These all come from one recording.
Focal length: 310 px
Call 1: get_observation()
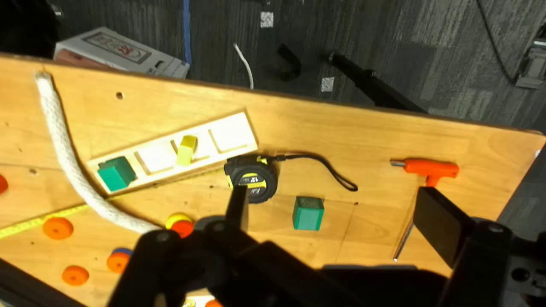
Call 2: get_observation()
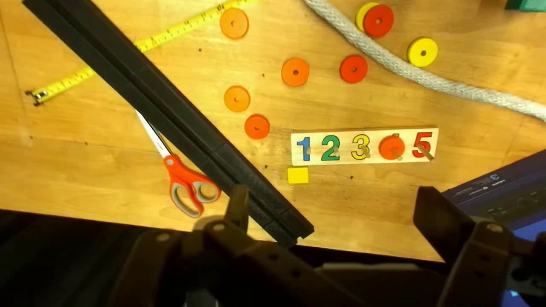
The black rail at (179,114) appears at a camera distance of four hundred fifty-five millimetres.
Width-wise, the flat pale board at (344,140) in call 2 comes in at fifty-three millimetres.
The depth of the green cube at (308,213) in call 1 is four hundred thirty-two millimetres.
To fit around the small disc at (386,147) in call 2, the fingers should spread thirty-eight millimetres.
